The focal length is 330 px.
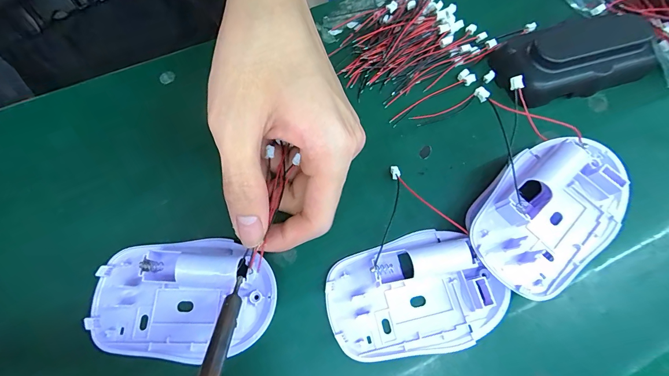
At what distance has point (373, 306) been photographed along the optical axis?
0.588 feet

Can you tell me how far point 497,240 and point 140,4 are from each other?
0.34 m

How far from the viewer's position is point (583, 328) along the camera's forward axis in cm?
17.7

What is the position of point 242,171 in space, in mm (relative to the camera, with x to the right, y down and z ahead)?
(-42, -8, 151)

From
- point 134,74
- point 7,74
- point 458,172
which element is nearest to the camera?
point 458,172

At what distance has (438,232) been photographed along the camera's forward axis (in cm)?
19.2

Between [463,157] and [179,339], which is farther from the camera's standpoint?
[463,157]

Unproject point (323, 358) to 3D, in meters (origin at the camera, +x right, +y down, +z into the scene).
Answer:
(-0.006, 0.090, 0.172)

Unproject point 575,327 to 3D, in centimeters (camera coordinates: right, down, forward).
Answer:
(13.0, 7.6, 17.7)

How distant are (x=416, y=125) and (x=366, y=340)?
0.14 meters

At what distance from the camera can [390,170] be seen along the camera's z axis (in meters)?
0.21

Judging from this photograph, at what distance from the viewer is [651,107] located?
0.731 feet

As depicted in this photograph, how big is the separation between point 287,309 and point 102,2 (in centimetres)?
30.2

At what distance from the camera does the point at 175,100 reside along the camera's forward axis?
0.762 feet

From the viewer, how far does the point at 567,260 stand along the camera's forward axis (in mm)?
171

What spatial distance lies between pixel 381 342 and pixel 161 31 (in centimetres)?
31.0

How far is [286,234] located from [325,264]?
0.103 ft

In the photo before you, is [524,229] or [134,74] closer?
[524,229]

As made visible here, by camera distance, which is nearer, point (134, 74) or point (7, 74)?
point (134, 74)

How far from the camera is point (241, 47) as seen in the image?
14.6cm

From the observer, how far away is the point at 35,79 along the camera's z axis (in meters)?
0.29

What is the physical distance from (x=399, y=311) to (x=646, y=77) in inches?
9.00

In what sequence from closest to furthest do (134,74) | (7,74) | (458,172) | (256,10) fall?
(256,10) → (458,172) → (134,74) → (7,74)
